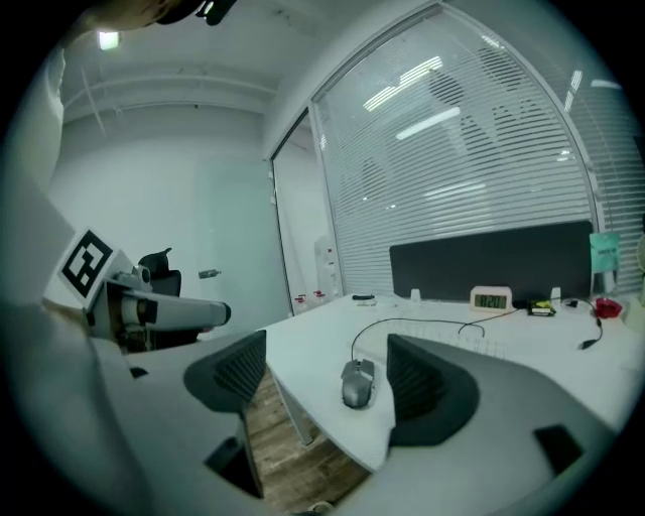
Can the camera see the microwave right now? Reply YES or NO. NO.
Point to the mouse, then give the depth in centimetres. (358,383), 21 cm
